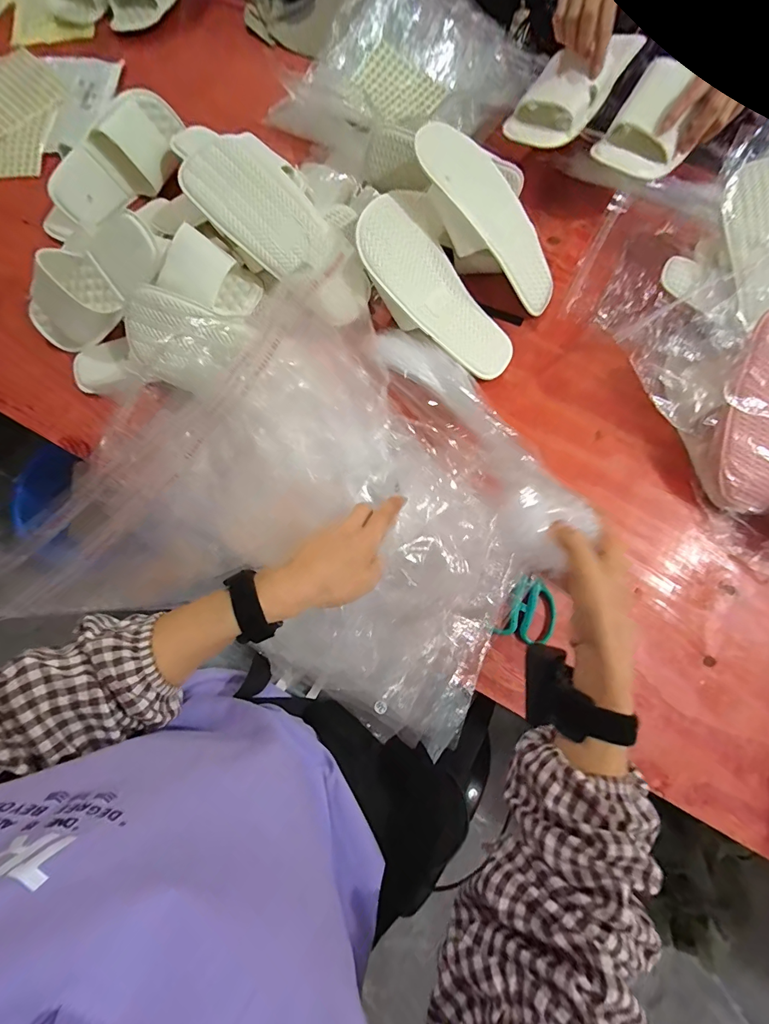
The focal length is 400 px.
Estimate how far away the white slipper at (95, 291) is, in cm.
56.2
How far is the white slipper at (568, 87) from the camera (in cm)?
60.5
